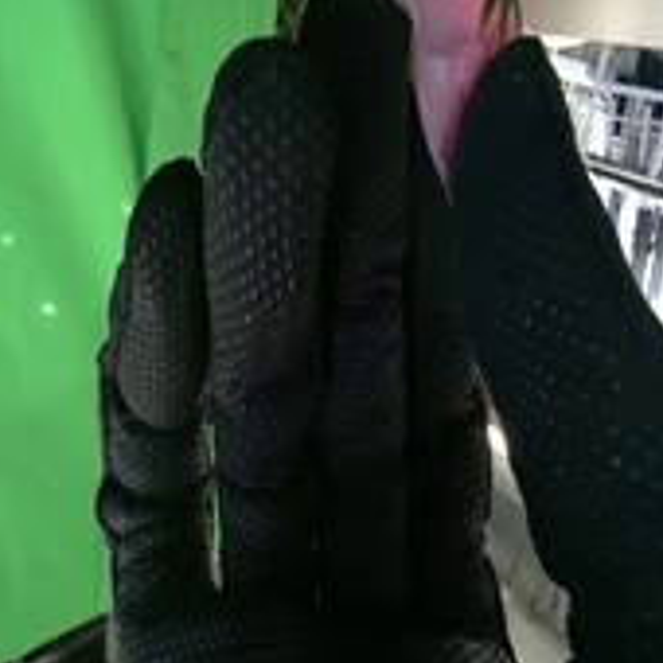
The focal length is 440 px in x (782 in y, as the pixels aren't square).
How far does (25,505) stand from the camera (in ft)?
3.450

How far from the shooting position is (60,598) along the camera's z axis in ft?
3.761

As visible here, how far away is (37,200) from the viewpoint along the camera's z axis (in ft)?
3.145

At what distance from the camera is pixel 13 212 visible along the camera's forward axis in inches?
36.89

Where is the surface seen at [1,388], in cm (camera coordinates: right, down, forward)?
(-76.4, 7.4, 97.8)

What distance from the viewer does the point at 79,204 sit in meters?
1.013

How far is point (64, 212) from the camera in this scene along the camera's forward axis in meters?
0.996

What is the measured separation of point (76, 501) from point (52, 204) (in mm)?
445

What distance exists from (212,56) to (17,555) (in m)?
0.878

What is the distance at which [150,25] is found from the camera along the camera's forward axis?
1.056 meters

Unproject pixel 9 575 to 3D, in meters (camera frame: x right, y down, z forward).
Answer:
(-0.810, 0.345, 1.053)

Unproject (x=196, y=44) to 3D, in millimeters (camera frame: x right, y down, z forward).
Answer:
(-350, -418, 1141)

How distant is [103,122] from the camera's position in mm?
1017

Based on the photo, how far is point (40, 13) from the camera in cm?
90.8
